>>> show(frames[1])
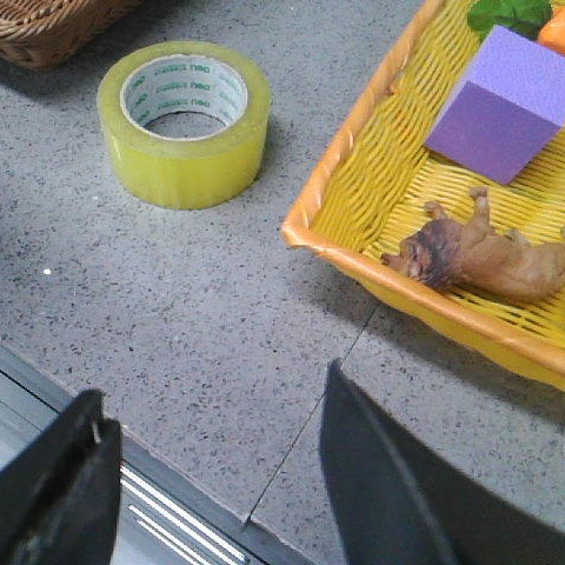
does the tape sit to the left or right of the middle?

Left.

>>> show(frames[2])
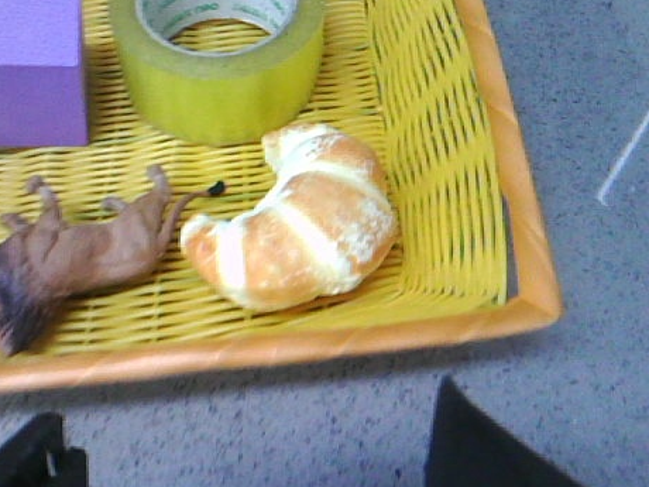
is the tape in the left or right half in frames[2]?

Left.

